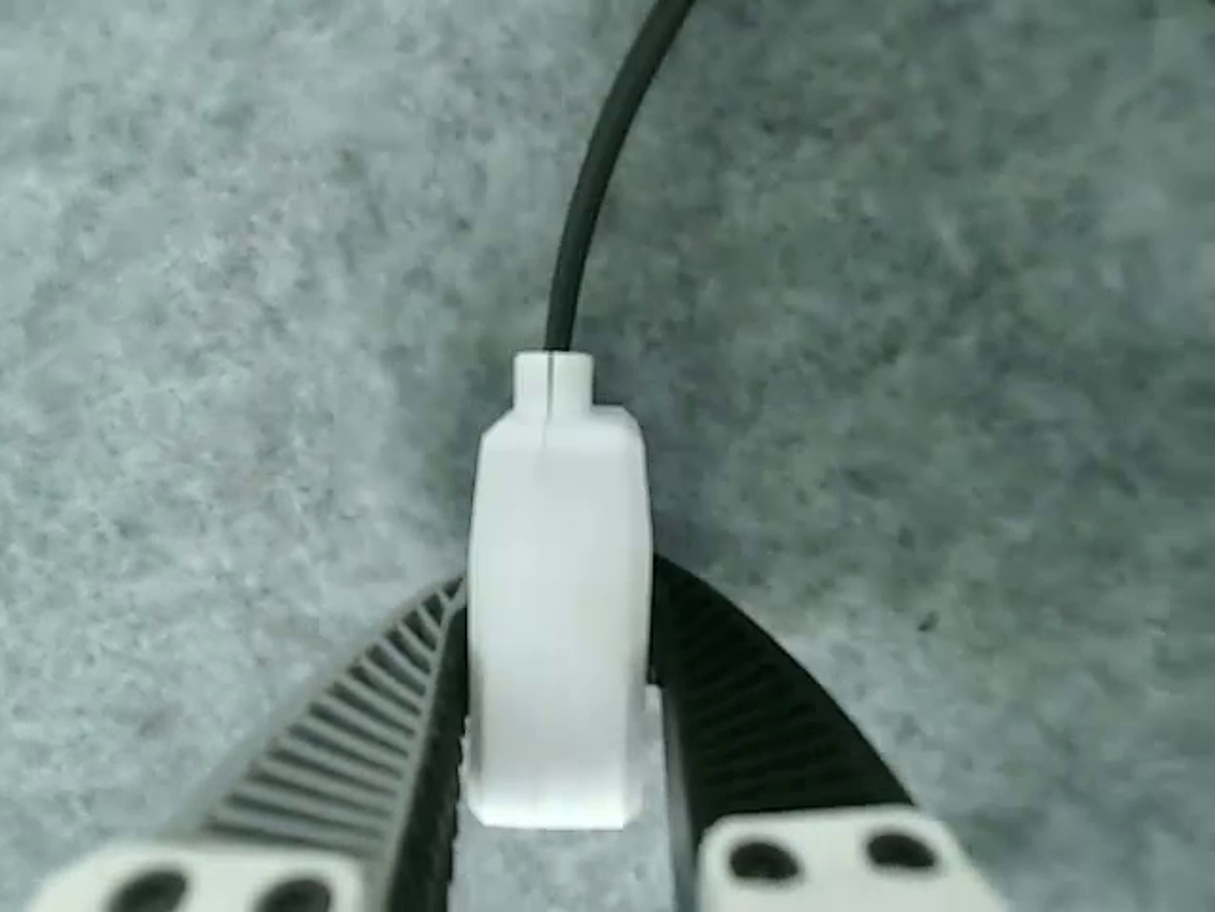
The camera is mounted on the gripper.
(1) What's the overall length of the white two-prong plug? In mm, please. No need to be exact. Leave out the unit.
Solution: 56
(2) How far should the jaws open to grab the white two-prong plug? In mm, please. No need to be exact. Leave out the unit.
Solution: 21
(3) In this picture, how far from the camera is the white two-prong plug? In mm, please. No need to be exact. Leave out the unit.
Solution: 100
